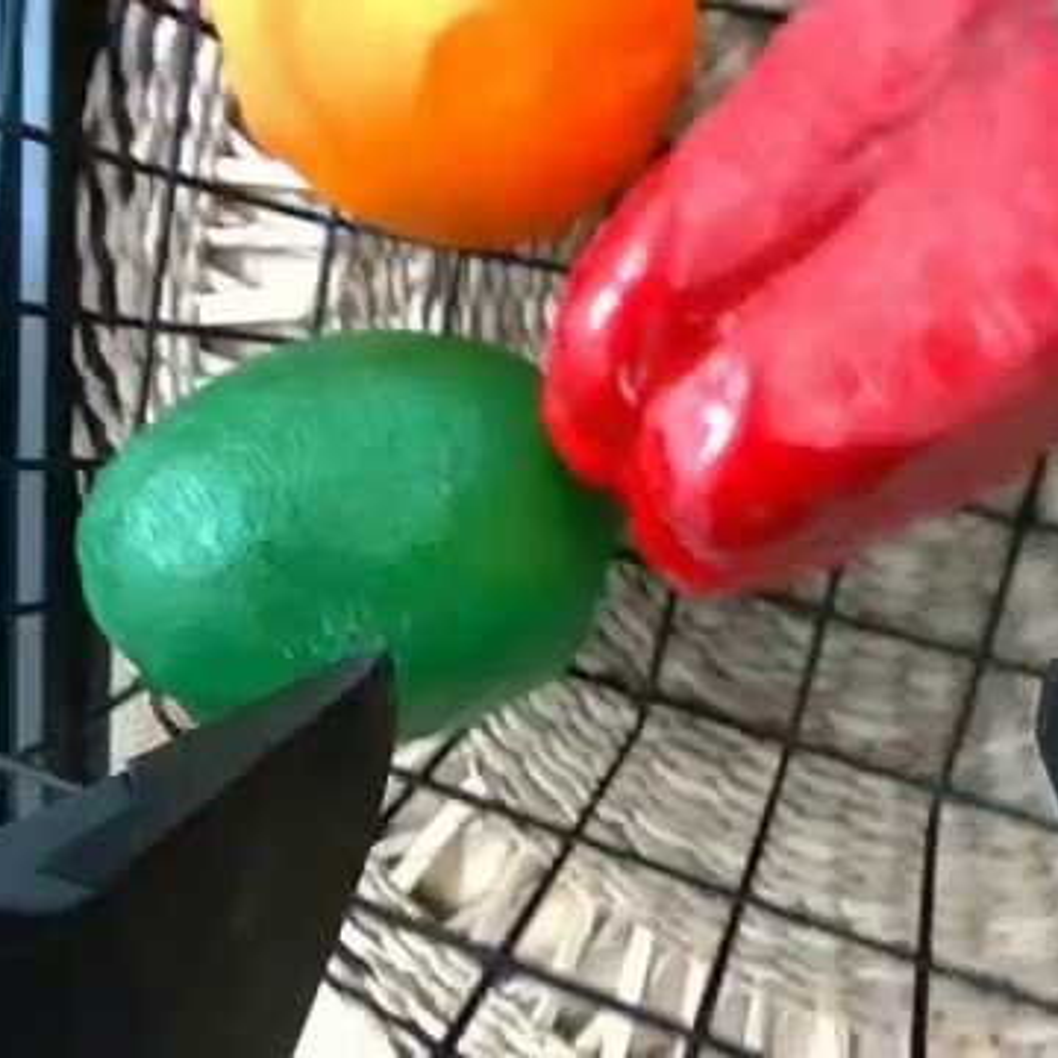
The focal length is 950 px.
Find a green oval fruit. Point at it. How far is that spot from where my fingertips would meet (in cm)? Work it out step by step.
Where the fingertips would meet: at (740, 701), depth ≈ 11.0 cm
Green oval fruit: at (339, 530), depth ≈ 13.1 cm
Forward = object depth − fingertip depth = 13.1 − 11.0 = 2.1 cm
Right of the fingertips ≈ -5.3 cm
Down from the fingertips ≈ -2.0 cm
Straight-line distance = √(forward² + right² + down²) = √(2.1² + (-5.3)² + (-2.0)²) = 6.0 cm
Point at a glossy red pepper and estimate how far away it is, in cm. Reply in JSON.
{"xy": [883, 280], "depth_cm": 10.6}
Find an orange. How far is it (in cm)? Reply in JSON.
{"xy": [456, 104], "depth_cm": 12.2}
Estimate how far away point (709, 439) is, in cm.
11.1
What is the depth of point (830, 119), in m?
0.108
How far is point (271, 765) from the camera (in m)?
0.077
